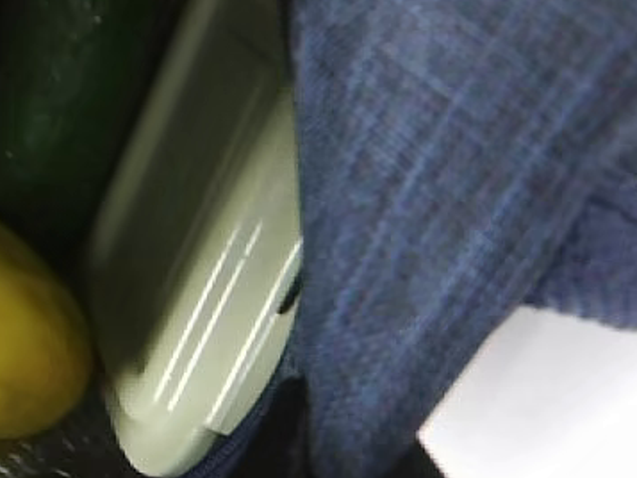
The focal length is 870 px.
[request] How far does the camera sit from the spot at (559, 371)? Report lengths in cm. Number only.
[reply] 29.5
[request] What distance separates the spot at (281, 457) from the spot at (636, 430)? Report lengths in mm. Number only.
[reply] 225
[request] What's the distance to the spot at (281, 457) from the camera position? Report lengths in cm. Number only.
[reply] 9.5
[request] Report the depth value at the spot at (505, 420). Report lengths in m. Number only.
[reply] 0.302
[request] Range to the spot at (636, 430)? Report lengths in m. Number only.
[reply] 0.288
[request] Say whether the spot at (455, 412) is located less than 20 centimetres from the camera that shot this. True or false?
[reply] false
